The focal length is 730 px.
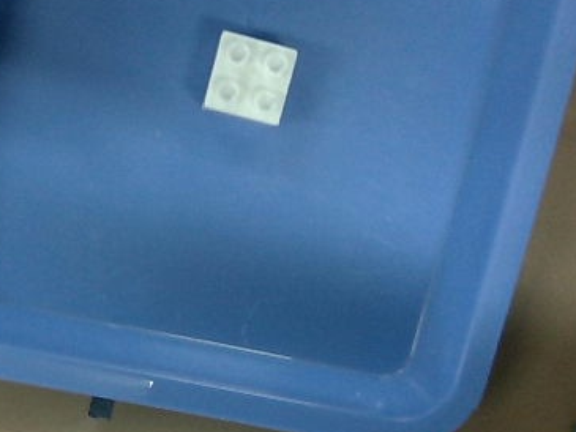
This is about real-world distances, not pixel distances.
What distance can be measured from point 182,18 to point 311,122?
0.07m

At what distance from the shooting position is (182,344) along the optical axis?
0.32 meters

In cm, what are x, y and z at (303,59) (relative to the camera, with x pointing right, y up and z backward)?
(0.7, 6.9, -32.6)

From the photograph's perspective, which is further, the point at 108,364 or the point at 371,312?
the point at 371,312

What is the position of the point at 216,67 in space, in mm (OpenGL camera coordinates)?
(-29, 61, -301)

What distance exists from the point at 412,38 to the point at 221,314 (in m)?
0.15

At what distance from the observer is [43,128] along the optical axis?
1.017ft

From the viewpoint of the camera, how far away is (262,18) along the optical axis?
0.32 metres

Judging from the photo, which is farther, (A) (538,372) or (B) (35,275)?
(A) (538,372)

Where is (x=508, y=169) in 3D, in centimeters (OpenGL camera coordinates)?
(9.2, 1.9, -31.4)

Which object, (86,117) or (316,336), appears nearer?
(86,117)

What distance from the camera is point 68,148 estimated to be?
0.31 m

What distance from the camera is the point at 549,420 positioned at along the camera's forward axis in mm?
364

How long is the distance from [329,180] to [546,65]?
0.10 metres

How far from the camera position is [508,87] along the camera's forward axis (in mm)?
324

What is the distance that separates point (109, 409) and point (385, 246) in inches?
5.78

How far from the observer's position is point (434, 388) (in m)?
0.33

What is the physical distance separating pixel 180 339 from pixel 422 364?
111mm

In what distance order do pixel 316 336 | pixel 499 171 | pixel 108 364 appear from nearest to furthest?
1. pixel 108 364
2. pixel 499 171
3. pixel 316 336

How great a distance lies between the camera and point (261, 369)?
1.059 ft

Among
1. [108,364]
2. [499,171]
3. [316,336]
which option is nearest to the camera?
[108,364]

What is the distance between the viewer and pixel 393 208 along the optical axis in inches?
13.41

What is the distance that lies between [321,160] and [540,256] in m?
0.12
